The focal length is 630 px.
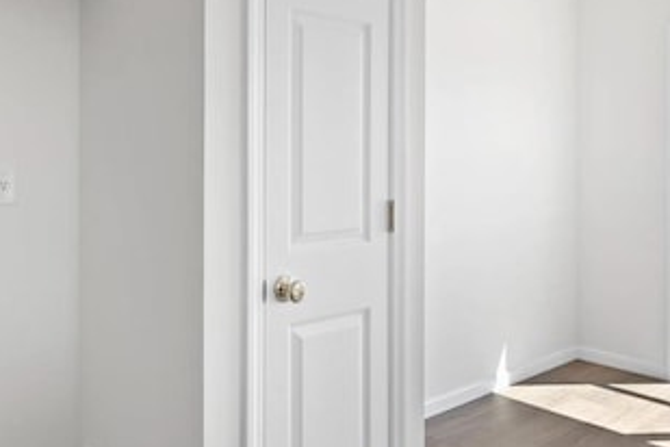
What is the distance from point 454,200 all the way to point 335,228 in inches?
73.7

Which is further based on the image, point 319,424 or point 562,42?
point 562,42

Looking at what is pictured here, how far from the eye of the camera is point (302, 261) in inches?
67.8

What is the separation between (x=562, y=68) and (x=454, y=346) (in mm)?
2009

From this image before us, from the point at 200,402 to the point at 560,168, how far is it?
3.43 m

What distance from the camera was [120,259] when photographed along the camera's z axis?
180 cm

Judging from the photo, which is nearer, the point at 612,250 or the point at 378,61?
the point at 378,61

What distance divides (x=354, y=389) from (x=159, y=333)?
61cm

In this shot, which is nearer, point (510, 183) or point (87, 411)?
point (87, 411)

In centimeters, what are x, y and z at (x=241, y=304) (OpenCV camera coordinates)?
(-24, 20, 159)

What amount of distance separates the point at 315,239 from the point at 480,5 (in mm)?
2420

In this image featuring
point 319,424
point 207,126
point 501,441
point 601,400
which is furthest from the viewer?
point 601,400

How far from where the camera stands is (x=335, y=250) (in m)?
1.80

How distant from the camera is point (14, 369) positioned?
1899mm

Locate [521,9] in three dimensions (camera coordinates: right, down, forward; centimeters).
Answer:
(112, -132, 390)

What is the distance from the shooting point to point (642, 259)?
4257mm

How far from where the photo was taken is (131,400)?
1.79 meters

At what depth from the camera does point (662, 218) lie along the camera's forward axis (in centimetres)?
415

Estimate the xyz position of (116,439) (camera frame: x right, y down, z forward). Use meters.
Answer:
(-0.66, 0.64, 1.87)

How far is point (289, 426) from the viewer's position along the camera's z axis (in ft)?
5.71

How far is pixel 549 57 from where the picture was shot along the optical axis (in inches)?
164

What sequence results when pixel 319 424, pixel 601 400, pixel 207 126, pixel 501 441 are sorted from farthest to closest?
pixel 601 400 > pixel 501 441 > pixel 319 424 > pixel 207 126

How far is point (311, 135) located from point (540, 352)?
3.06 meters
